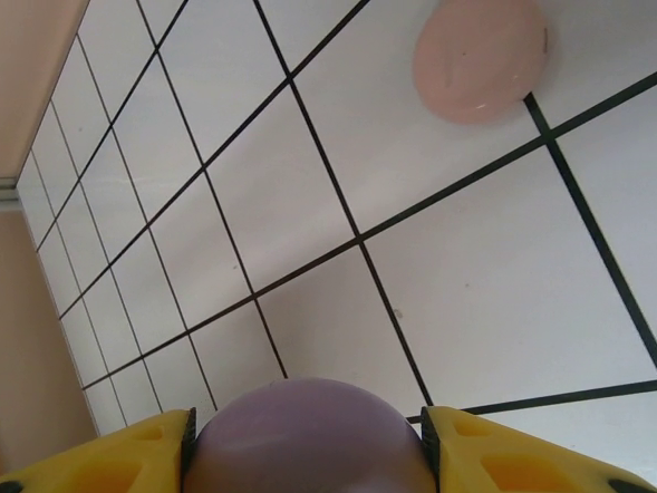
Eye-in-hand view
Q: in the tool frame, how should the end effector translate to align with the round pale pink disc at (482, 49)?
Jog 2.5 inches right and 2.9 inches up.
Moving forward 2 inches along where it's aimed, does the hand stay short of the round pale pink disc at (482, 49)? Reply YES or NO.
YES
